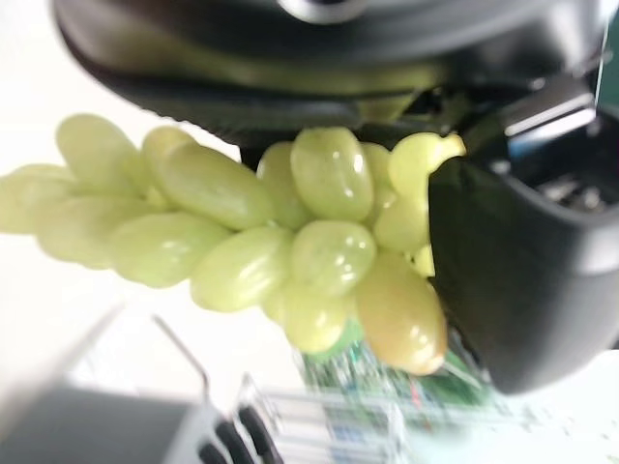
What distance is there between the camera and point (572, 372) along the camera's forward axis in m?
0.061

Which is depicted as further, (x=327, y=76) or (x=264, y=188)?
(x=264, y=188)

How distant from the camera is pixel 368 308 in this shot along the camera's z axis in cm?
7.4

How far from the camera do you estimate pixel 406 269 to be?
76 mm

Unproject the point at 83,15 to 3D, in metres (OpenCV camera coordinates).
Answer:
(-0.036, -0.034, 0.043)

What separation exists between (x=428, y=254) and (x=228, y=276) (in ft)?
0.165

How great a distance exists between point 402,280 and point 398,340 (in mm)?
14

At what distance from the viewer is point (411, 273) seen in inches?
2.96

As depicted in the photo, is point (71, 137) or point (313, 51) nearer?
point (313, 51)

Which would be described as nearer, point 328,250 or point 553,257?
point 553,257

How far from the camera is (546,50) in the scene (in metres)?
0.044

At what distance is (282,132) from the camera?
7.5 cm

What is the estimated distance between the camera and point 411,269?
76 millimetres

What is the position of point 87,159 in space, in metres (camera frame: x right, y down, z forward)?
(-0.062, -0.022, 0.078)

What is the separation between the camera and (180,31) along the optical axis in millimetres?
43

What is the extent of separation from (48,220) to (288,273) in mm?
60

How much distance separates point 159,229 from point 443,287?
0.229 ft
